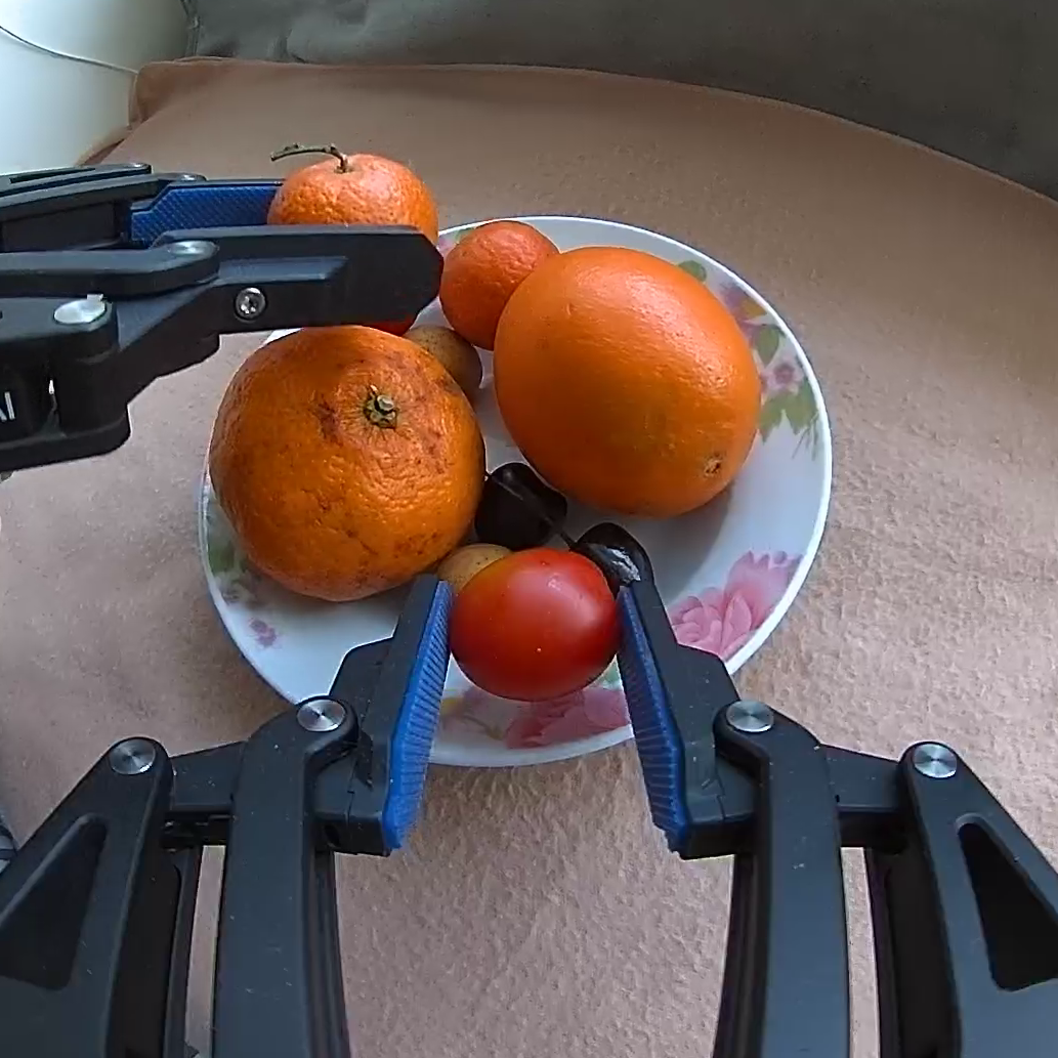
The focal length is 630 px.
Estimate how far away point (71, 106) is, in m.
0.374
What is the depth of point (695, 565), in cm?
15.2
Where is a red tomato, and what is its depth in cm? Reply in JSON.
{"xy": [535, 638], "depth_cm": 10.8}
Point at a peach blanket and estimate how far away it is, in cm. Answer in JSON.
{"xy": [983, 457], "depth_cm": 16.9}
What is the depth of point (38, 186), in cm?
11.4
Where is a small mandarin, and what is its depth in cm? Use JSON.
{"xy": [494, 278], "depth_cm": 18.3}
